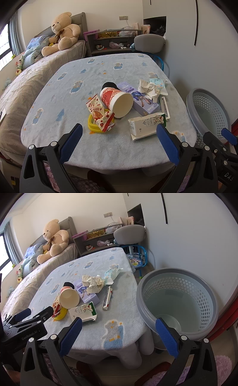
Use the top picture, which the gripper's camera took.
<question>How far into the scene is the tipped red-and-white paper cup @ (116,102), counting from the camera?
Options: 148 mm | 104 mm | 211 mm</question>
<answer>211 mm</answer>
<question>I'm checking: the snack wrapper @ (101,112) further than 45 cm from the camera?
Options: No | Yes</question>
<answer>No</answer>
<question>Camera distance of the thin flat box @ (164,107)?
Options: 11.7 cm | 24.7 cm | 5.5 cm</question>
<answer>24.7 cm</answer>
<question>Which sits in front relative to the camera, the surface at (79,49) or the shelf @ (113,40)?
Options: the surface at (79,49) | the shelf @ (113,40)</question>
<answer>the surface at (79,49)</answer>
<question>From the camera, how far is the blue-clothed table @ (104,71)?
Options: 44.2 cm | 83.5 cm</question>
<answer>44.2 cm</answer>
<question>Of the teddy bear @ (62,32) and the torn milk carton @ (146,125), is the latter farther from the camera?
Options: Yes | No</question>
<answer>No</answer>
